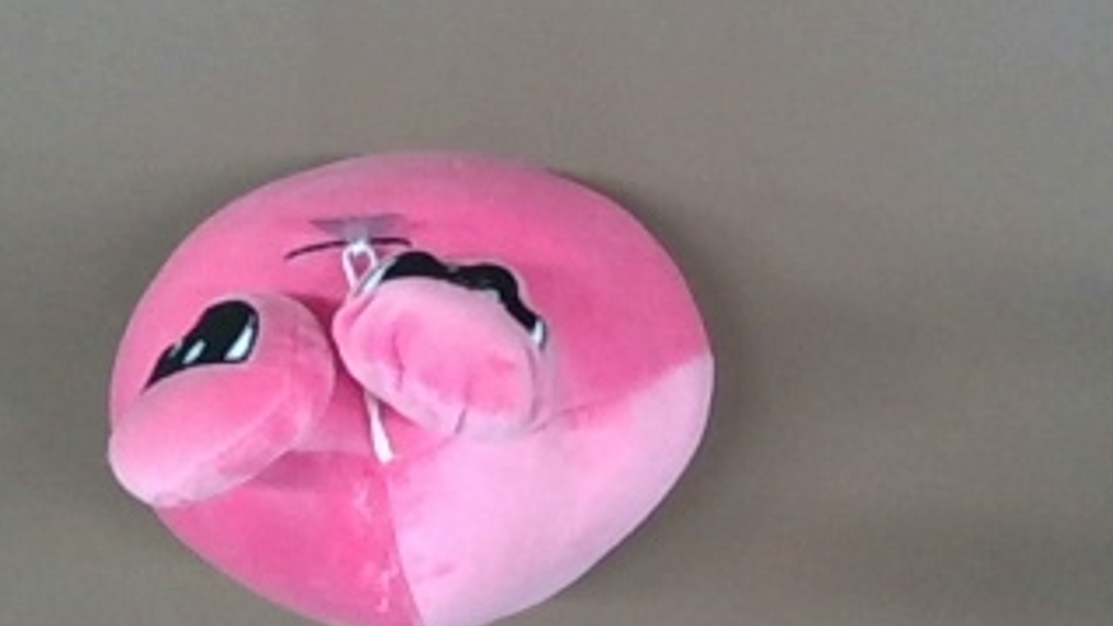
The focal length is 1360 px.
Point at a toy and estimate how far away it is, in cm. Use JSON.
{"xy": [414, 379], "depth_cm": 31.6}
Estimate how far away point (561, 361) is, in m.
0.37
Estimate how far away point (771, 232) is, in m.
0.48
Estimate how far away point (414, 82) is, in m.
0.47
